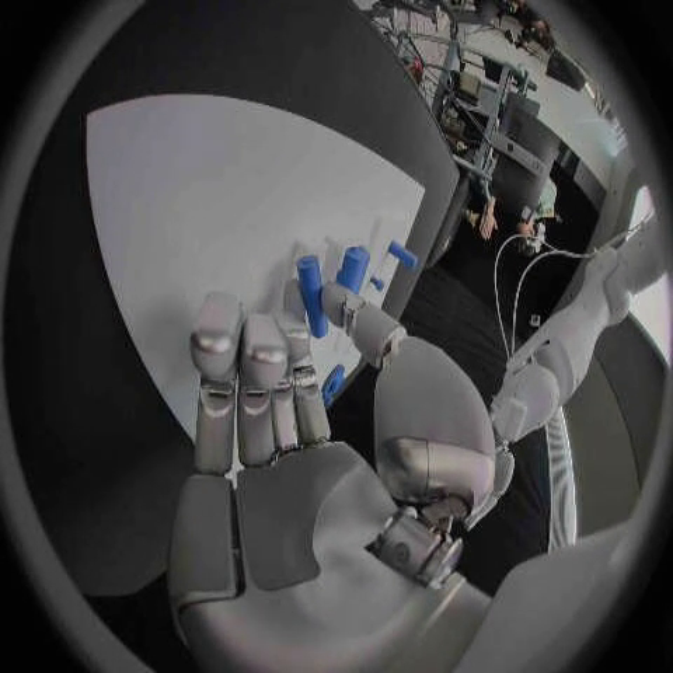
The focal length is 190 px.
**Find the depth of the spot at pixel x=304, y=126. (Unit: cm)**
around 8.0cm

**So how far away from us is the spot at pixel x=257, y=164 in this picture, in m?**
around 0.076m

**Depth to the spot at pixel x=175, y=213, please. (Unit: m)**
around 0.059m

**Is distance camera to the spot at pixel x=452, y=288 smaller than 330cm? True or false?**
true

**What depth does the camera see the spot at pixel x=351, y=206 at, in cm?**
around 14.7cm

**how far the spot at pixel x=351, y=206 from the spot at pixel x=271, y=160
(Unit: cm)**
around 8.5cm

